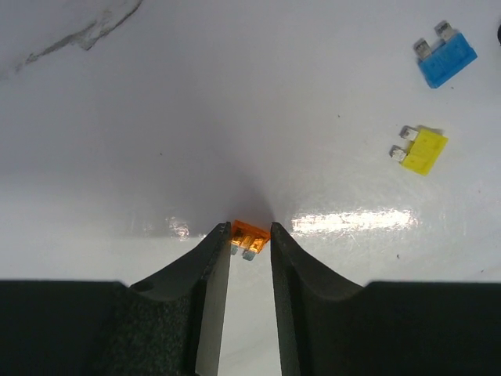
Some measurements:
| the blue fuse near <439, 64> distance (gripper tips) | 0.111 m. |
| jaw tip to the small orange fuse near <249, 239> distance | 0.009 m. |
